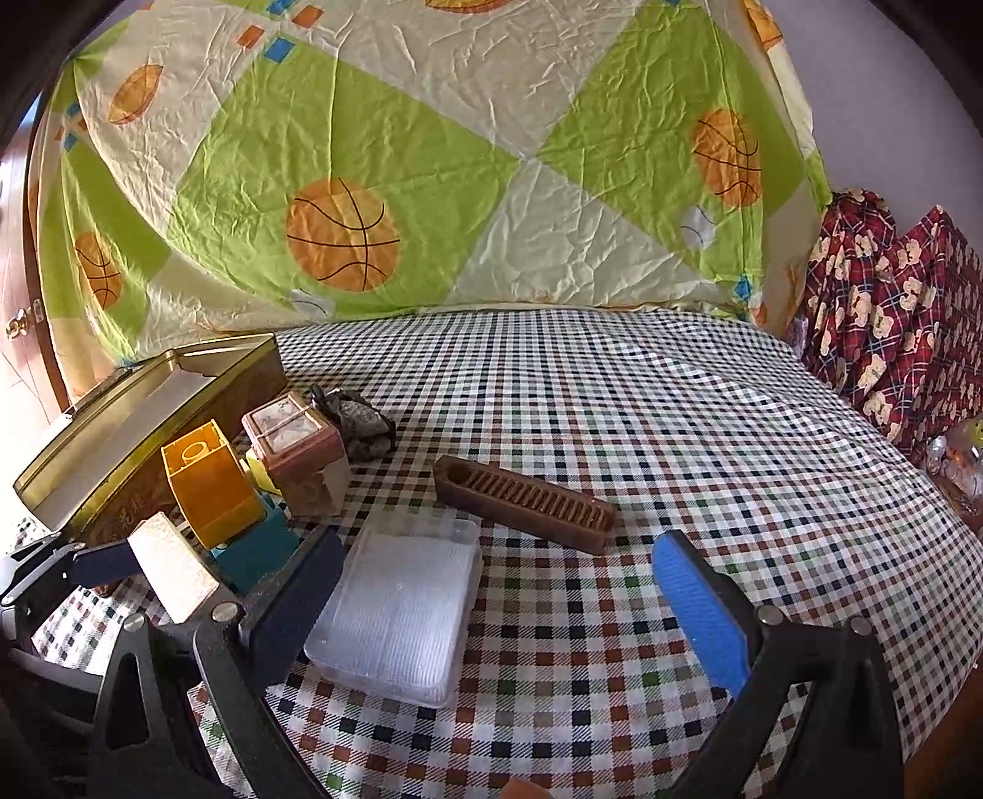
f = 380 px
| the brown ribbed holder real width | 2.8cm |
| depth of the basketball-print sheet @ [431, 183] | 38.8cm |
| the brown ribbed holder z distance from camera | 18.3cm |
